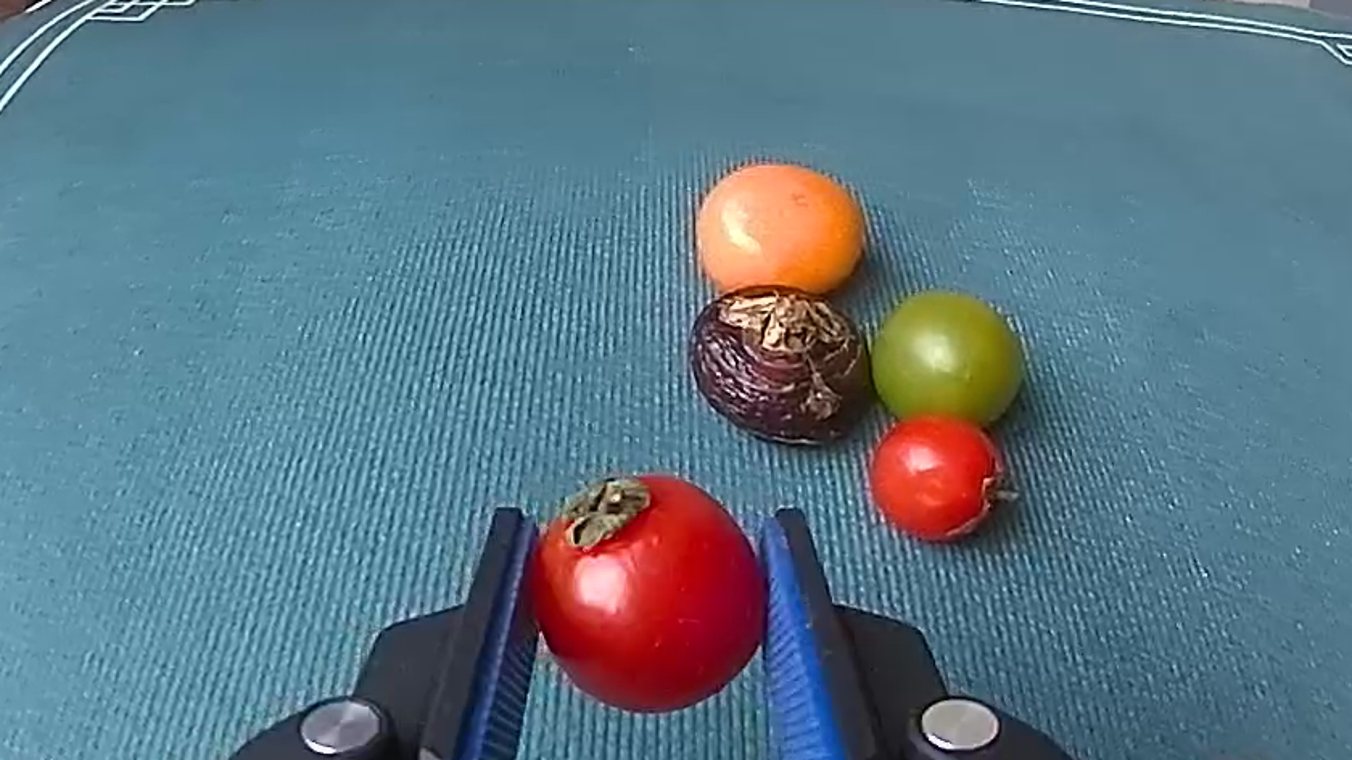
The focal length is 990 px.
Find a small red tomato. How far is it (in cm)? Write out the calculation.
Position in the image: (935, 475)
Edge pixels: (936, 416), (936, 543)
Apparent size = 543 − 416 = 127 px
Real size ≈ 2.6 cm
Depth = focal length × real size / apparent size = 990 × 2.6 / 127 = 20.3 cm
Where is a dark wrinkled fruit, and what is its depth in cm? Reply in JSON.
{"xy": [778, 363], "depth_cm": 21.5}
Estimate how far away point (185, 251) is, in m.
0.255
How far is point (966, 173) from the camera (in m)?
0.315
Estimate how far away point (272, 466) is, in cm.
20.4
